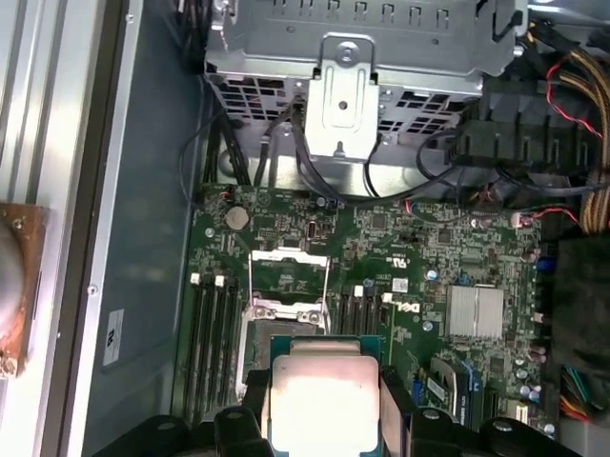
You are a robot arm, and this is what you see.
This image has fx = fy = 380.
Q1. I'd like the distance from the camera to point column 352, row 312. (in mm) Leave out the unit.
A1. 318

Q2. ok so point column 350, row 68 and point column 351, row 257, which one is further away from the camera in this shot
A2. point column 351, row 257

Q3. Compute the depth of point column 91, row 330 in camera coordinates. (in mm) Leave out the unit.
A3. 177

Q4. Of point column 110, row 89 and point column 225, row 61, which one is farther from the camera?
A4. point column 225, row 61

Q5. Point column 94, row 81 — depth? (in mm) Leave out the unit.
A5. 186

